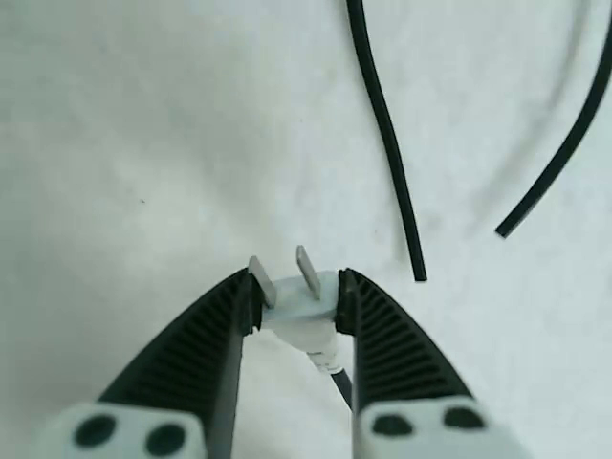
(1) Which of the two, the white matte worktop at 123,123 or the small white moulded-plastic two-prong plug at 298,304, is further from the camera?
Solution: That would be the white matte worktop.
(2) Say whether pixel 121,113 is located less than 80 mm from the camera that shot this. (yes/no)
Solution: No
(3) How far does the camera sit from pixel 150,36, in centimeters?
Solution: Roughly 14.6 cm.
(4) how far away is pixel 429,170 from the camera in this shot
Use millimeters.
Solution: Close to 164 mm.
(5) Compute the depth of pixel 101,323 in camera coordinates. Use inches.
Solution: The camera is 7.4 in from pixel 101,323.
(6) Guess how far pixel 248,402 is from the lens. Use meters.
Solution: Depth: 0.205 m.
